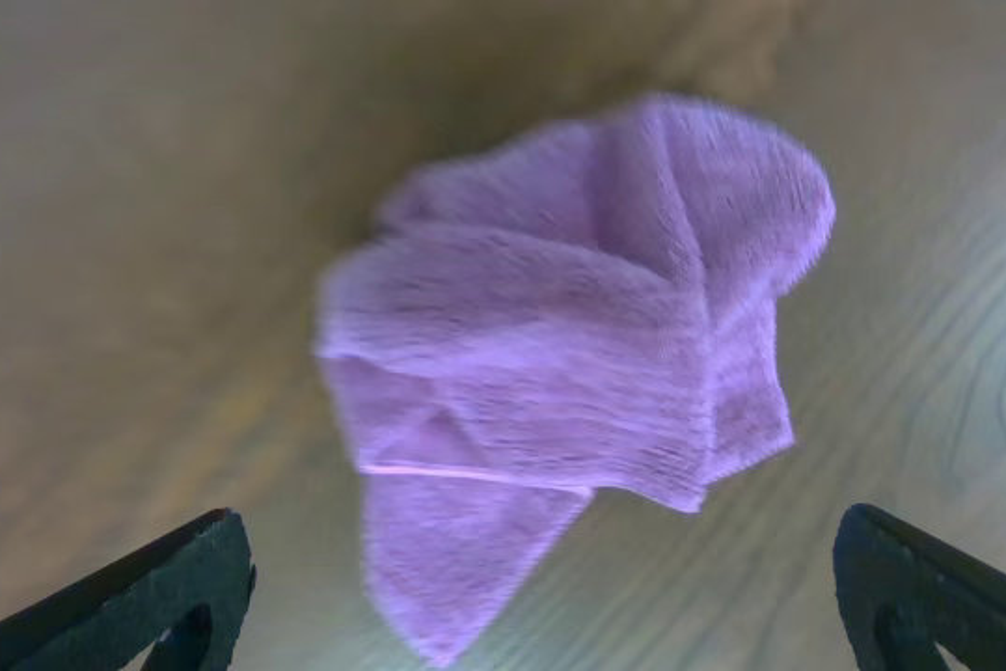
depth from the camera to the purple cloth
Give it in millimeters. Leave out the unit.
190
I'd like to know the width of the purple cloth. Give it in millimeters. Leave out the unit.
186
